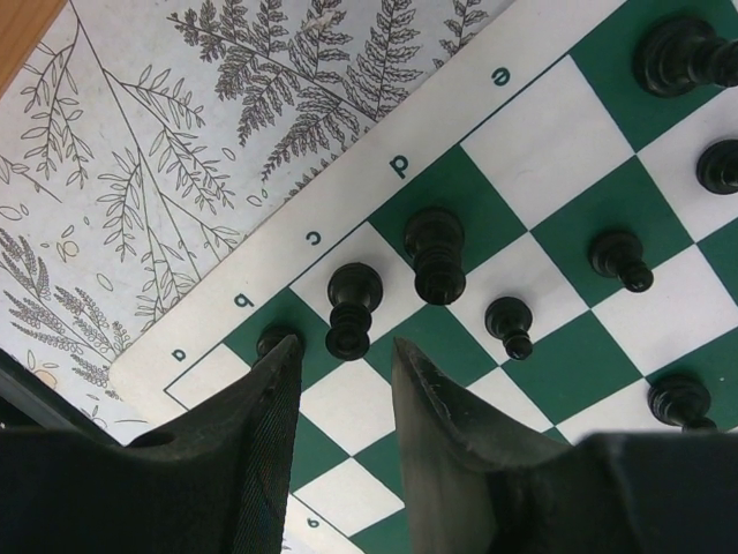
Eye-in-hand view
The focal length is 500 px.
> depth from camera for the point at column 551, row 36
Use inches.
About 5.4 in from the camera.
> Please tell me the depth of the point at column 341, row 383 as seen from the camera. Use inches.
The camera is 7.6 in from the point at column 341, row 383.
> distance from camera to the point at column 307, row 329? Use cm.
The camera is 18.3 cm from the point at column 307, row 329.
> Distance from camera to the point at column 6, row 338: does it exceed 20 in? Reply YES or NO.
NO.
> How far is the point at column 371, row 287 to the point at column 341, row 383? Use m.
0.047 m
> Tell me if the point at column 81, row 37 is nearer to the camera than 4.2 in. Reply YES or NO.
NO.
